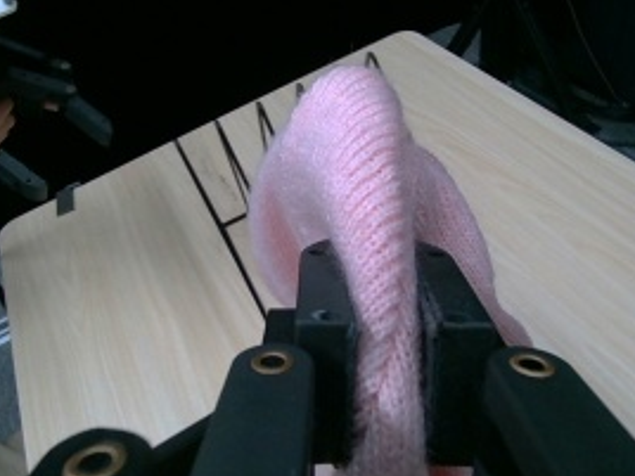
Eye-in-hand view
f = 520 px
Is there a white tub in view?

No.

Camera-wise, pixel column 584, row 247 or the pink knit @ column 375, row 349, which is closer? Don't guess: give "n/a" if it isn't shown.

The pink knit @ column 375, row 349.

Which of these two is further from the camera: pixel column 489, row 462, pixel column 46, row 249?

Pixel column 46, row 249.

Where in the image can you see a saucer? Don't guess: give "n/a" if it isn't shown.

n/a

